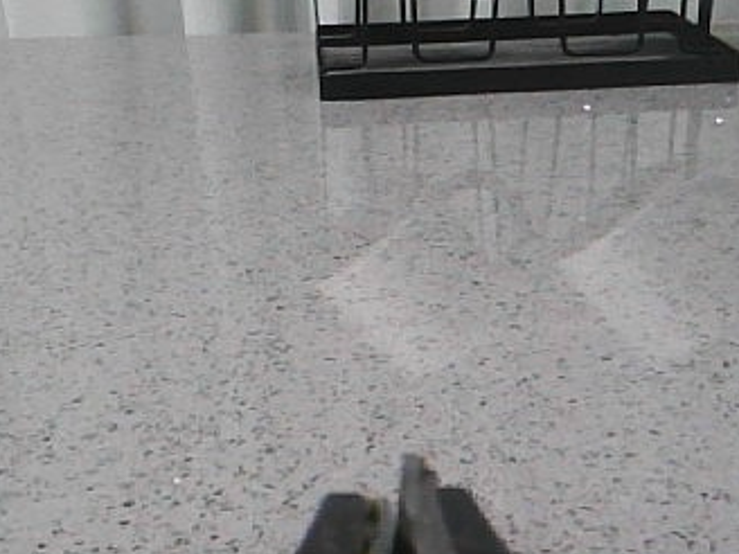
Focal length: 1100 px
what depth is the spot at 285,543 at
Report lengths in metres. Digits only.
0.245
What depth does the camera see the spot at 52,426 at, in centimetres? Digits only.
29.4
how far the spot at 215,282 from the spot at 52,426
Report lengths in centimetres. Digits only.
9.5
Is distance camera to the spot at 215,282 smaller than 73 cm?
Yes
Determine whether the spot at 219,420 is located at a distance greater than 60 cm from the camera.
No
